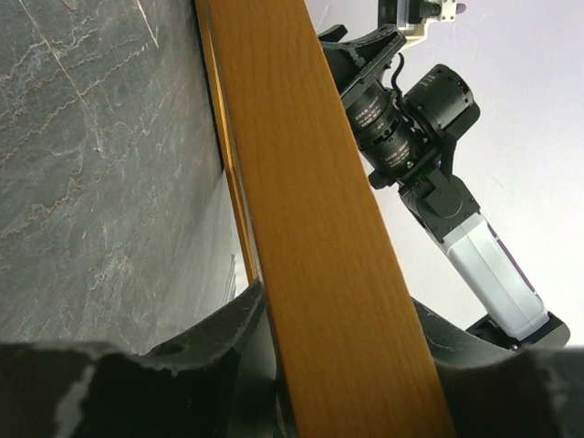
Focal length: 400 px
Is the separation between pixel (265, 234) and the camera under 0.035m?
Nope
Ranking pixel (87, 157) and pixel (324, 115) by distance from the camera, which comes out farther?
Pixel (87, 157) is the more distant one.
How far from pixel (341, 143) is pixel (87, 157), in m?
Estimated: 0.127m.
